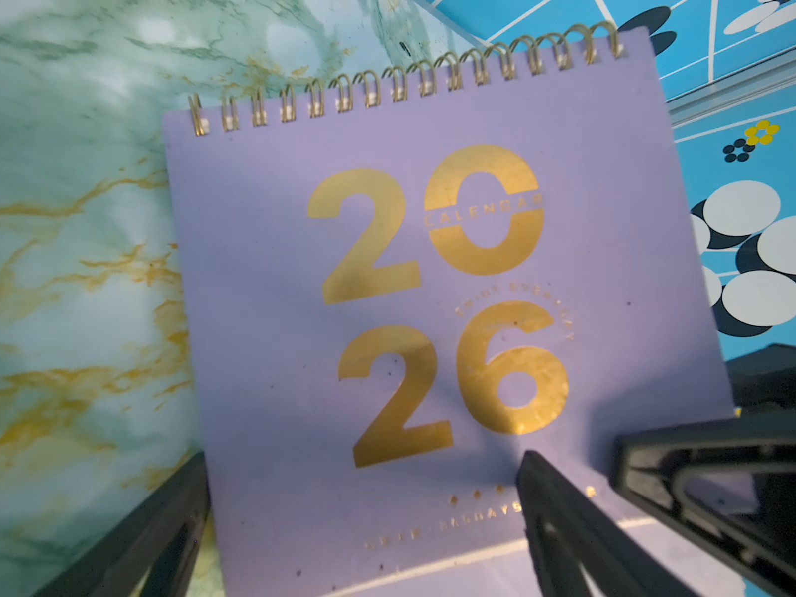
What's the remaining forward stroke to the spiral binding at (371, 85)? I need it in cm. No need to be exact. 5
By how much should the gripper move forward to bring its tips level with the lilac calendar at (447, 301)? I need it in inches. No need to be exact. 1
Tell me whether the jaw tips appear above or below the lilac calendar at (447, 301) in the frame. below
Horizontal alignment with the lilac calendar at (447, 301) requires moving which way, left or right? right
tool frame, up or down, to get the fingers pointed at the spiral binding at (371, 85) up
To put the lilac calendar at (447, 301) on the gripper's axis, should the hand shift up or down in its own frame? up
